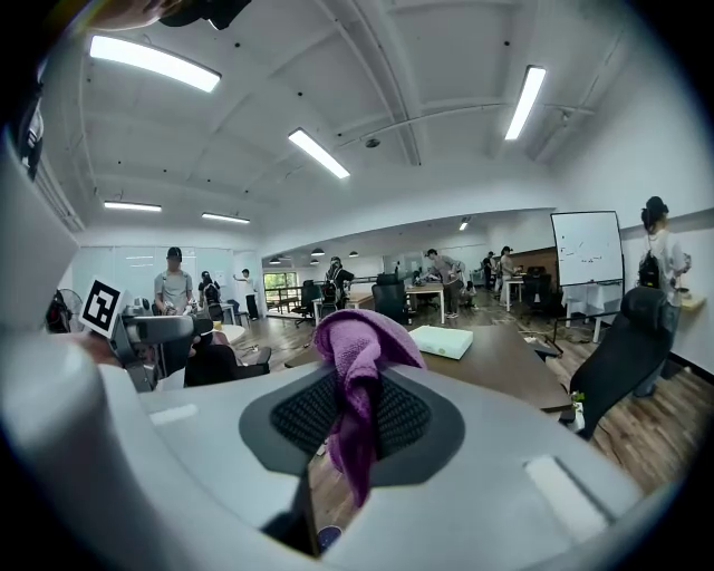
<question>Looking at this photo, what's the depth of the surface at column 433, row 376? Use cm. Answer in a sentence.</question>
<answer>The depth of the surface at column 433, row 376 is 7.5 cm.</answer>
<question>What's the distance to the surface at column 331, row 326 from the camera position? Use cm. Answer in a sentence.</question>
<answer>Measured from the camera, the surface at column 331, row 326 is 10.7 cm away.</answer>
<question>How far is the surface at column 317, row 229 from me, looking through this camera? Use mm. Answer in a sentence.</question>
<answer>The estimated depth of the surface at column 317, row 229 from the camera is 4294 mm.</answer>
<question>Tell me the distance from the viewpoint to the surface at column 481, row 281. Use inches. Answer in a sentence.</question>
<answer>Measured from the camera, the surface at column 481, row 281 is 199.8 in away.</answer>
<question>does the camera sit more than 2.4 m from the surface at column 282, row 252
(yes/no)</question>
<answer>Yes</answer>
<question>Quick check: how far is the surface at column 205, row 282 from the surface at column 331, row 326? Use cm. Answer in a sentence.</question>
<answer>The 3D distance between the surface at column 205, row 282 and the surface at column 331, row 326 comes to 542.5 cm.</answer>
